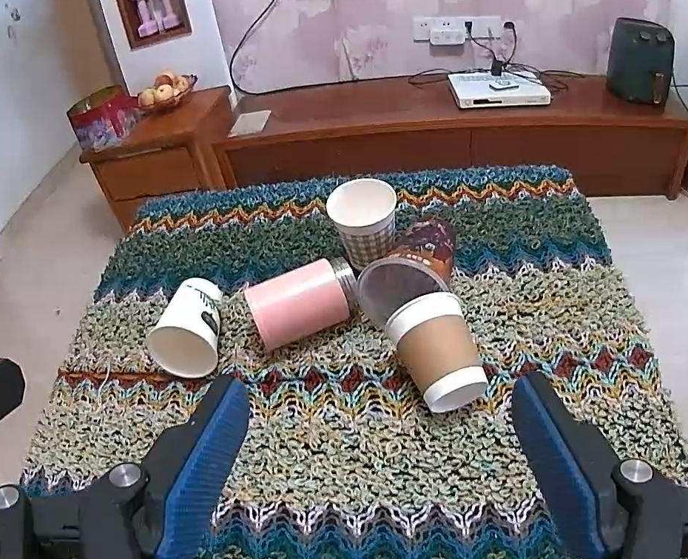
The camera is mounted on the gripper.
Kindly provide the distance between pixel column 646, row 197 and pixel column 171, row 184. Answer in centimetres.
~176.6 cm
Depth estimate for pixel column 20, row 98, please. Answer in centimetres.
~197.1 cm
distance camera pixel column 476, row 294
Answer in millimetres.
~457 mm
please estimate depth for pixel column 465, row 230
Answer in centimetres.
~52.7 cm
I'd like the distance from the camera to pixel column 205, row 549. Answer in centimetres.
~31.6 cm
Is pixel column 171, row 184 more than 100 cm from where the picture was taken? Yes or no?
yes
